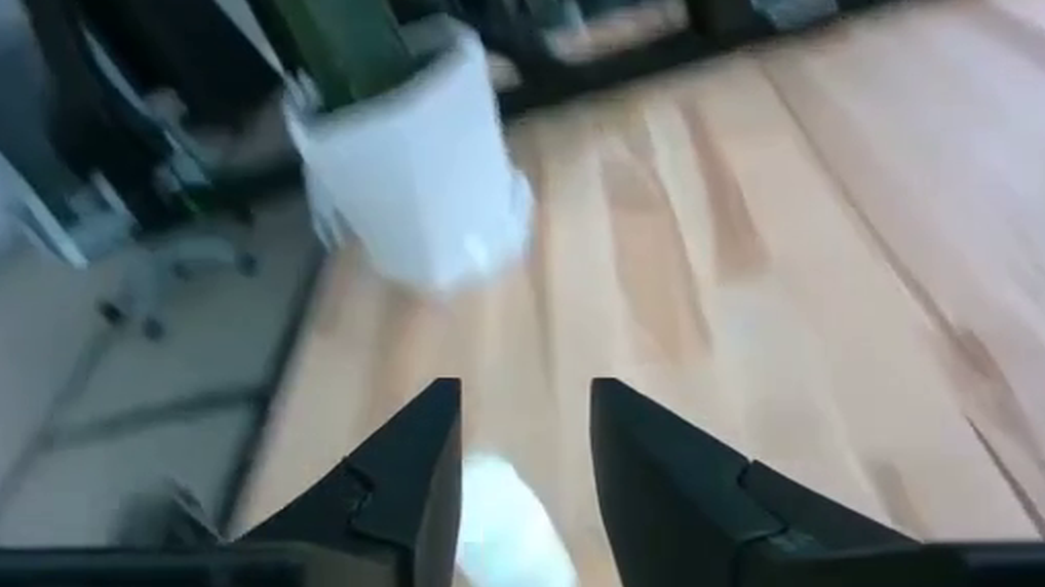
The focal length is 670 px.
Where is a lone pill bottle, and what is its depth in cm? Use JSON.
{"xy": [512, 536], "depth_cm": 23.8}
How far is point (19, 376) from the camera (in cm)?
252.2
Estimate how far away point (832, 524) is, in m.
0.062
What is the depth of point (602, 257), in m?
0.441
